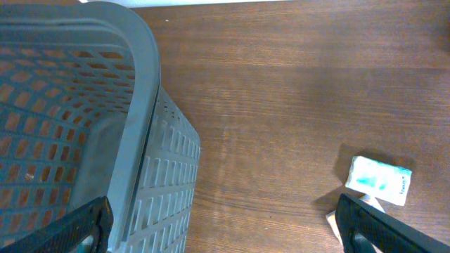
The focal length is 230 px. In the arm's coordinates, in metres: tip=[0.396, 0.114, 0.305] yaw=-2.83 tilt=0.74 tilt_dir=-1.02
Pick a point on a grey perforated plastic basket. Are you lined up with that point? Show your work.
Grey perforated plastic basket: at (99, 136)
Spot straight below the gripper: (263, 192)
Gap right in the image ≈ -0.318 m
Gap up in the image ≈ 0.101 m
Image right, in the arm's axes = (cos(yaw), sin(yaw)) = (cos(-2.83), sin(-2.83)) = (-0.952, -0.307)
Image up, in the arm's axes = (-sin(yaw), cos(yaw)) = (0.307, -0.952)
Move = gap right * image right + gap up * image up = -0.318 * (-0.952, -0.307) + 0.101 * (0.307, -0.952) = (0.334, 0.001) m
Goal = tip + move = (0.396, 0.114) + (0.334, 0.001) = (0.730, 0.115) m
Distance to move = sqrt(0.334^2 + 0.001^2) = 0.334 m
Lined up (within 0.02 m)? 0.334 >= 0.02, so no
